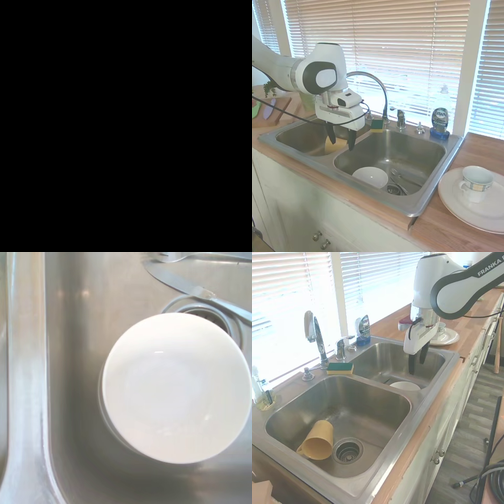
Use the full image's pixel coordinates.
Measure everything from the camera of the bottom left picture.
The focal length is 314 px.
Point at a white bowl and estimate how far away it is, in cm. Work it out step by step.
Location: (176, 388)
Edges: (176, 313), (176, 463)
Apparent size = 463 − 313 = 150 px
True size ≈ 15.0 cm
Distance from the camera = focal length × true size / apparent size = 314 × 15.0 / 150 = 31.4 cm
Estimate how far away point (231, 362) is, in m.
0.323
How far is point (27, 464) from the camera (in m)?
0.218
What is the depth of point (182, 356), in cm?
33.2
